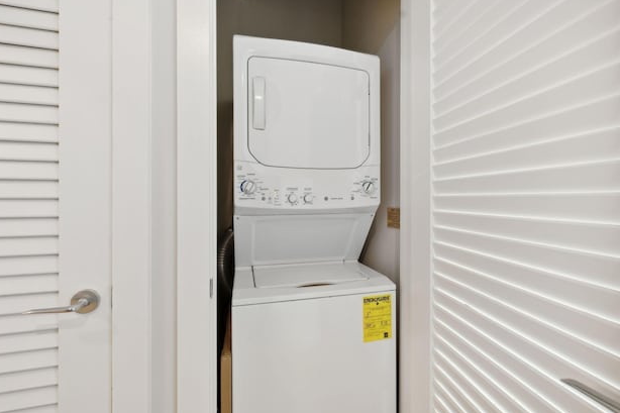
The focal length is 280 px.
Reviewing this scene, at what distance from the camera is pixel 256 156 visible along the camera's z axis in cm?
118

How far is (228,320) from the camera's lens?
4.13 ft

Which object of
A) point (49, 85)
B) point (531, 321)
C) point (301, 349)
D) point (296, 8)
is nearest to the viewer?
point (531, 321)

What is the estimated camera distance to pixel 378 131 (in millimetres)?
1332

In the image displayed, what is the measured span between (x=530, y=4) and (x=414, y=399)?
1.33m

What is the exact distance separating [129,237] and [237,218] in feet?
1.54

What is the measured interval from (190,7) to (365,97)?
77 cm

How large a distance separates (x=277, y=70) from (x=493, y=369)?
4.17 feet

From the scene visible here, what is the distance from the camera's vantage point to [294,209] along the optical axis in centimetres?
123

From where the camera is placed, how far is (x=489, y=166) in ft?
2.51

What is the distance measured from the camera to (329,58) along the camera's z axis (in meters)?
1.24

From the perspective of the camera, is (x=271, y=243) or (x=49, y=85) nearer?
(x=49, y=85)

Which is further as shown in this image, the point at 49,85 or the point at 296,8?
the point at 296,8

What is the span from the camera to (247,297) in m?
1.06

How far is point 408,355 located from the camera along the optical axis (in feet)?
3.81

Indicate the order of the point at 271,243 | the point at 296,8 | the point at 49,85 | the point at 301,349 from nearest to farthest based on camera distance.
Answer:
the point at 49,85, the point at 301,349, the point at 271,243, the point at 296,8

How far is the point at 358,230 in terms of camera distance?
1.43m

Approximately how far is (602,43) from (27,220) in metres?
1.38

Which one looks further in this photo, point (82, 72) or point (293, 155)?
point (293, 155)

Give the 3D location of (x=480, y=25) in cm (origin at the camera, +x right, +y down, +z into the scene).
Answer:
(48, -51, 79)

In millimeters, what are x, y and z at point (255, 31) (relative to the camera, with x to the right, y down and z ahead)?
(-384, -1248, 2007)

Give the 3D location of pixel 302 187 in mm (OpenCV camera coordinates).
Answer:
(-32, -85, 1235)

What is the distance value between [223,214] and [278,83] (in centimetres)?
102
